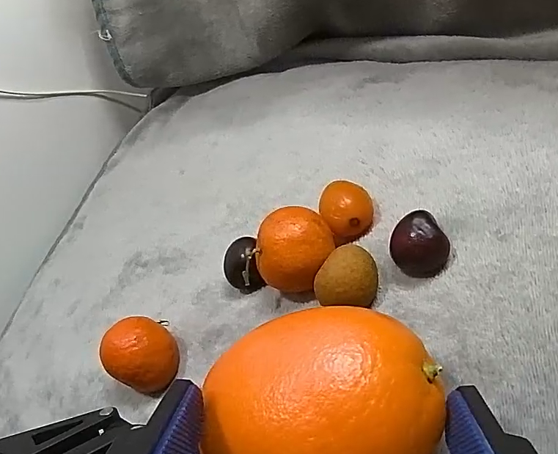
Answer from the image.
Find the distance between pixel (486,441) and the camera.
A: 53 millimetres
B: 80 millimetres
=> B
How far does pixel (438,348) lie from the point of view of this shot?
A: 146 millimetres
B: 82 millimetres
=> A
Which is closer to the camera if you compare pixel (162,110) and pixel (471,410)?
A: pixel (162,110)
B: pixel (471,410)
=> B
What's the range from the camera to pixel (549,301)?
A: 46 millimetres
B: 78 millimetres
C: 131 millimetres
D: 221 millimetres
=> C
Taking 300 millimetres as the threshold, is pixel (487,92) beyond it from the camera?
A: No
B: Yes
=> A
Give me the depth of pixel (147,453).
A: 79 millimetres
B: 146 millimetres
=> A
